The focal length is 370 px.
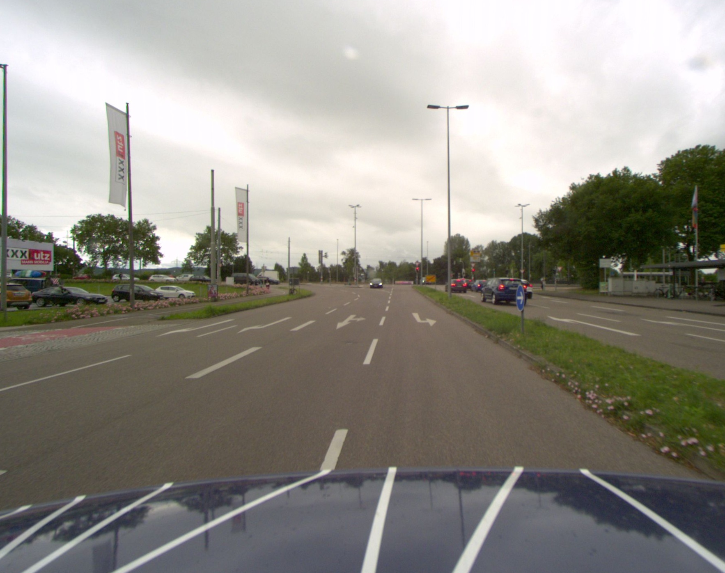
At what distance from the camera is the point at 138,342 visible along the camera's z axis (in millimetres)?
12525

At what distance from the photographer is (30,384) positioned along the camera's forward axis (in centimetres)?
743

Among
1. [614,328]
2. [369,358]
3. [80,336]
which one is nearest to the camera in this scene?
[369,358]

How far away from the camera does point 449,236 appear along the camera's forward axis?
2297cm

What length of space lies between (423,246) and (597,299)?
25187 mm

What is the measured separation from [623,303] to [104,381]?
91.2 ft

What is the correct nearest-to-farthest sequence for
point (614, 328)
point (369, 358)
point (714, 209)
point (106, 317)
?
point (369, 358)
point (614, 328)
point (106, 317)
point (714, 209)

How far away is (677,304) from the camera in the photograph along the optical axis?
2194 centimetres

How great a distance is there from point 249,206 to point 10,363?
94.6ft

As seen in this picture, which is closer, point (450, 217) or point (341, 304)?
point (450, 217)

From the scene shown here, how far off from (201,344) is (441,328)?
24.1 feet

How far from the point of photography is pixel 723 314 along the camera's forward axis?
53.1 ft

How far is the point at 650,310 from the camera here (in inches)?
770

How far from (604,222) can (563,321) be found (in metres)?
23.5

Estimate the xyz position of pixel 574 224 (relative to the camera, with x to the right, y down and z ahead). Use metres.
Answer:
(20.97, -6.10, 34.85)

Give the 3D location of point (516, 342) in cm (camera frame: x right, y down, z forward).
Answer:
(331, 119, 770)

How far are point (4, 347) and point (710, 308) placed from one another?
30686mm

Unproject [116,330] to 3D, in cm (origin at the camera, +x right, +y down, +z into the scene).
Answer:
(-939, 168, 1536)

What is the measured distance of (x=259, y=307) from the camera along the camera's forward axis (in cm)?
2484

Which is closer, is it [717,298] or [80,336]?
[80,336]

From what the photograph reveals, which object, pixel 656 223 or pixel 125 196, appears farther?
pixel 656 223

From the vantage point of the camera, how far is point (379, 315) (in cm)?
1723

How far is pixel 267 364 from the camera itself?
8012 millimetres
